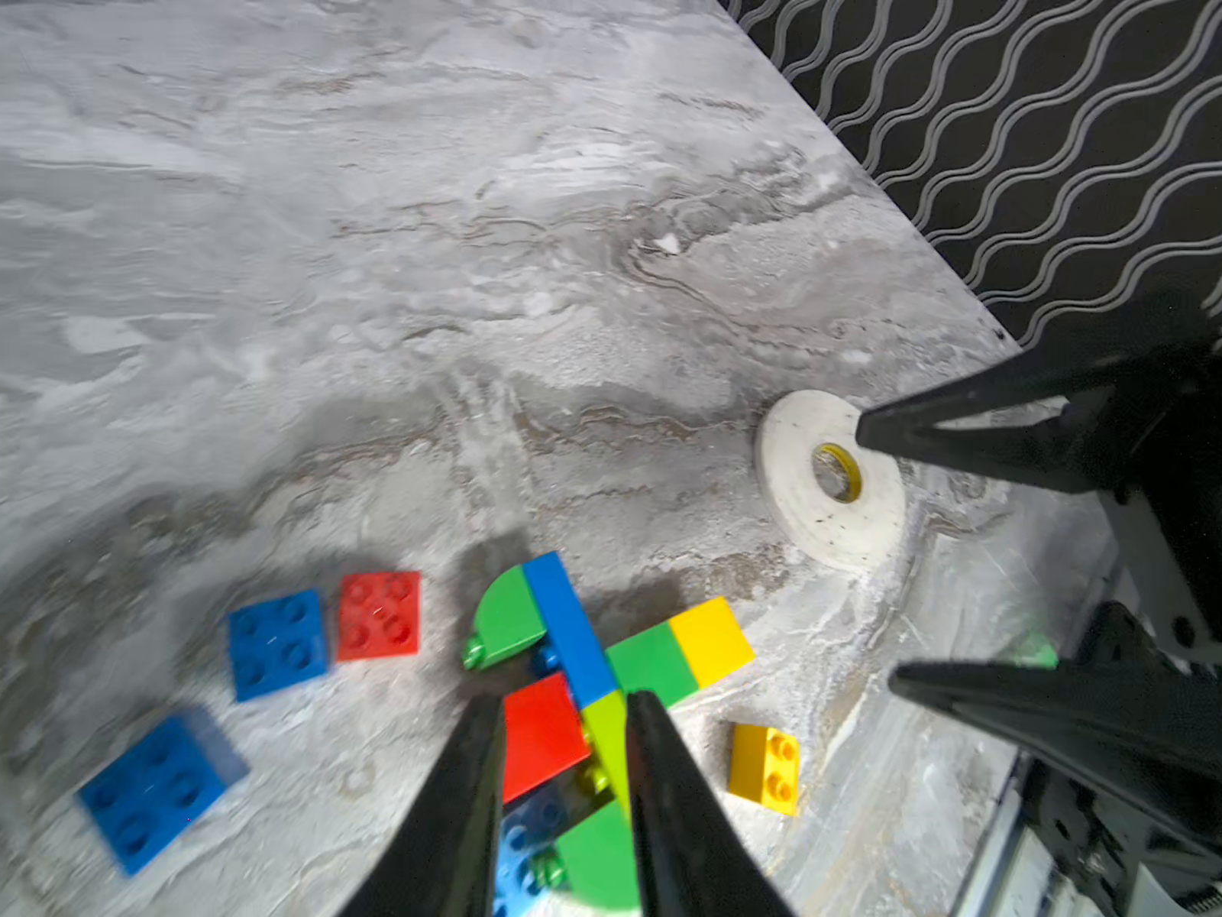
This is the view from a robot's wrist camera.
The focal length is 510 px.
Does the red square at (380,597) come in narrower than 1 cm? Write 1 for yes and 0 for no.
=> 0
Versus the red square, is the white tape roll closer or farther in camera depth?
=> farther
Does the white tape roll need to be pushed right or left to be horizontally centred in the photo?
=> left
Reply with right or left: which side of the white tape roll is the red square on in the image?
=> left
